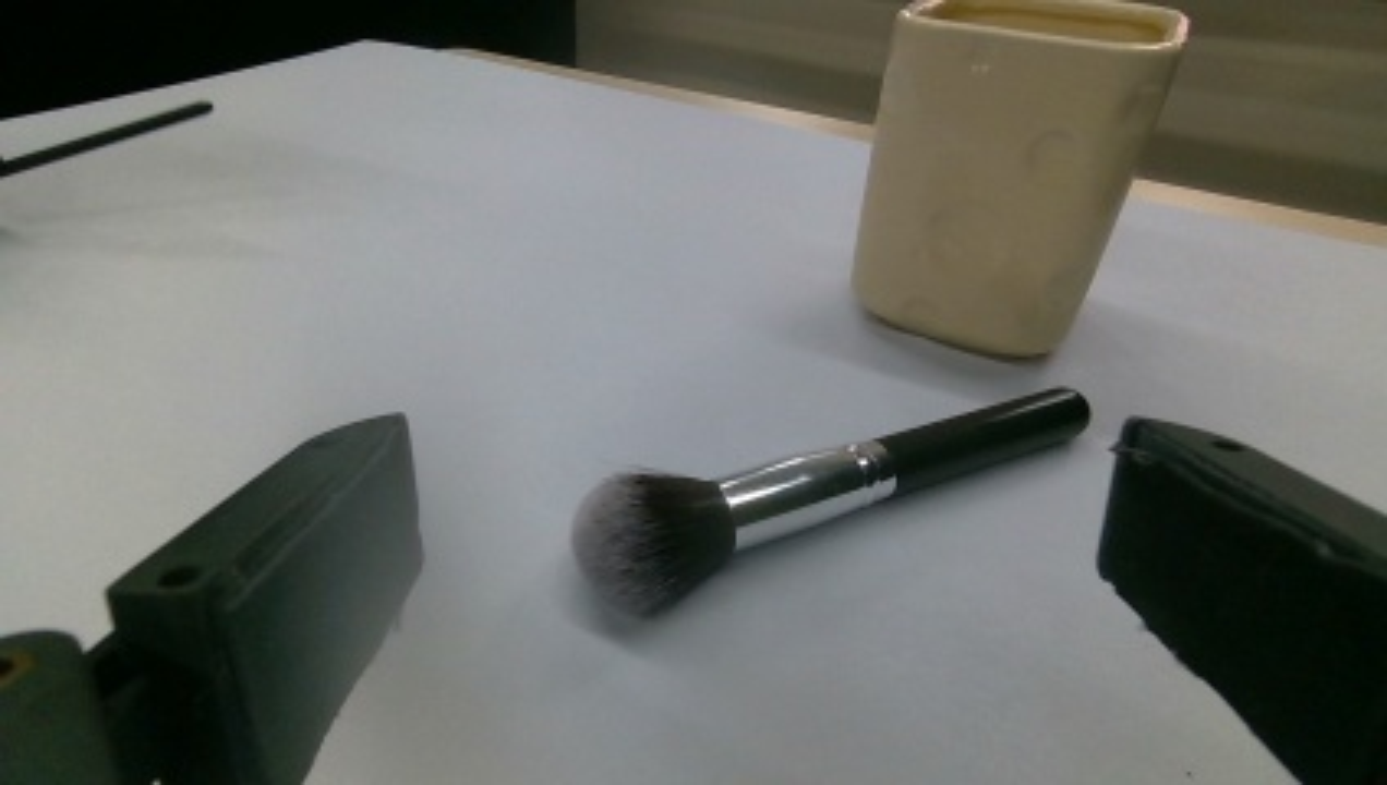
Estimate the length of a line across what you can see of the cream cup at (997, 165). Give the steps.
Real size ≈ 8.0 cm
Edges: (874, 141), (1127, 191)
Size in pixels = sqrt((1127 - 874)^2 + (191 - 141)^2) = 258 px
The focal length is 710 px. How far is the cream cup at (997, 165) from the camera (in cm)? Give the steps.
Distance = focal length * real size / size in pixels = 710 * 8.0 / 258 = 22.0 cm
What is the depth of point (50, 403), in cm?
23.5
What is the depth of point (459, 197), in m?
0.371
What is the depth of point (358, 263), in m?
0.314
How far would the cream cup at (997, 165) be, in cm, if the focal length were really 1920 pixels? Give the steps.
Distance = focal length * real size / size in pixels = 1920 * 8.0 / 258 = 59.5 cm
